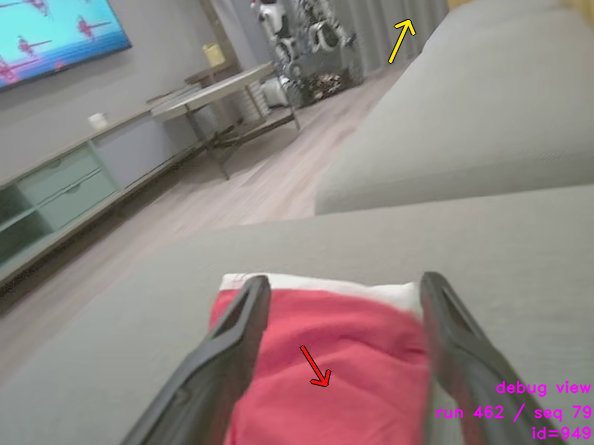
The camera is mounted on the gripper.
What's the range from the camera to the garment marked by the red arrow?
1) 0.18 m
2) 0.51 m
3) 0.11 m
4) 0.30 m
1
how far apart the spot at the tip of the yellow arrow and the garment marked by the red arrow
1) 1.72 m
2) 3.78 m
2
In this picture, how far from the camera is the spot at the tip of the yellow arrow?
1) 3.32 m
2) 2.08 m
1
